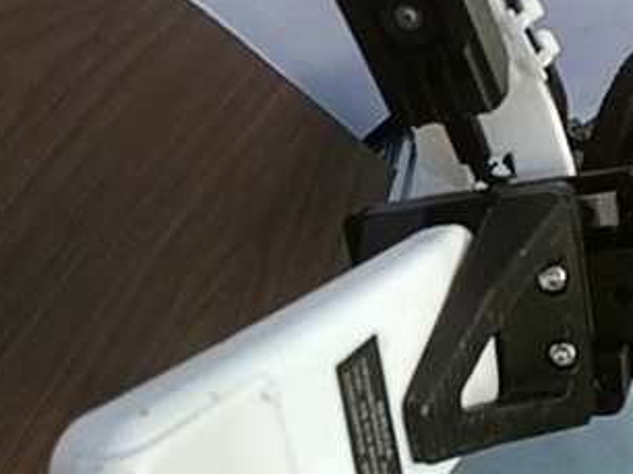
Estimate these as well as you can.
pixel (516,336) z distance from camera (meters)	0.180
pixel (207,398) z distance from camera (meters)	0.090
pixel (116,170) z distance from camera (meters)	0.405
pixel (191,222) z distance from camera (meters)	0.423
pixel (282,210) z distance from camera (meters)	0.488
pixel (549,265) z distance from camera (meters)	0.173
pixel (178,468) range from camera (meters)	0.083
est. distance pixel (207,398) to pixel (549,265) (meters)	0.112
